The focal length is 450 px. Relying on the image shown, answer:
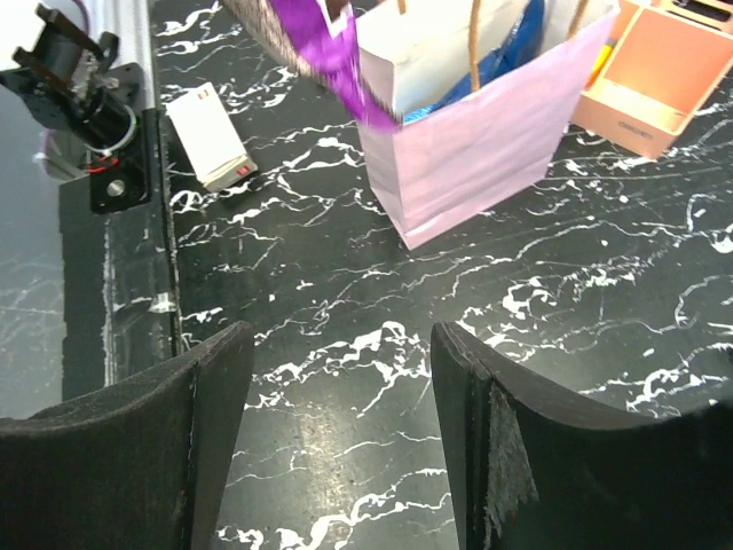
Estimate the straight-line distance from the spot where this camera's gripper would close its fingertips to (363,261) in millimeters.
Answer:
292

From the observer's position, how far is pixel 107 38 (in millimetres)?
451

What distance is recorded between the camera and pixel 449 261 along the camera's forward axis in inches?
16.78

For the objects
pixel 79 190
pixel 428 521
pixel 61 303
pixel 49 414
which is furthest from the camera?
pixel 79 190

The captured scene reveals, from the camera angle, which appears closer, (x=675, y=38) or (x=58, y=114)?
(x=675, y=38)

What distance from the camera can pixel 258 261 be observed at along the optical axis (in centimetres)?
45.6

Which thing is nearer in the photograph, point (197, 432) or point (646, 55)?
point (197, 432)

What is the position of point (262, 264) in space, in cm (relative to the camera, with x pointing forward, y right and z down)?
(45.4, -10.5, -1.5)

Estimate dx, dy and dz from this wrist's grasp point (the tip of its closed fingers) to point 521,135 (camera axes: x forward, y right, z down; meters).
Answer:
(0.157, 0.114, -0.115)

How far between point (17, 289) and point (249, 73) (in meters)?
0.355

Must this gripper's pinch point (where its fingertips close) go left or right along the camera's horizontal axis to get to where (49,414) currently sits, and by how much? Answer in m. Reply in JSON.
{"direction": "left", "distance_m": 0.044}

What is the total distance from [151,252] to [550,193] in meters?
0.413

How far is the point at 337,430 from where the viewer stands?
396mm

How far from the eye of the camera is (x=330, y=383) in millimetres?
409

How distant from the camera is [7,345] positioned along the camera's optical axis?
1.548 feet

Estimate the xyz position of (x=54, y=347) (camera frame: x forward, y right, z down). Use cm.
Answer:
(46.2, -32.4, 7.1)

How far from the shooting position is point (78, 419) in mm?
65

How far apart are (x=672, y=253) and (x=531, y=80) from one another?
249mm

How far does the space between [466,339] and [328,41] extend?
90 millimetres

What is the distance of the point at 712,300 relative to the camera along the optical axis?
38.1 centimetres

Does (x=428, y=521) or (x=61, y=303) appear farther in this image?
(x=61, y=303)

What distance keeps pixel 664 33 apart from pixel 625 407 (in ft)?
1.041

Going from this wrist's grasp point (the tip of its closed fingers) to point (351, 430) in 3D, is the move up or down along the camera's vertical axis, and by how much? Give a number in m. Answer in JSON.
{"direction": "down", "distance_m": 0.115}

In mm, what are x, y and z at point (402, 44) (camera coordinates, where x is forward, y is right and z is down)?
(300, 24, -157)

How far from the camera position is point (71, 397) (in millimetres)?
443

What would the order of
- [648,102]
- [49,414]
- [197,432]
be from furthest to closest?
[648,102]
[197,432]
[49,414]
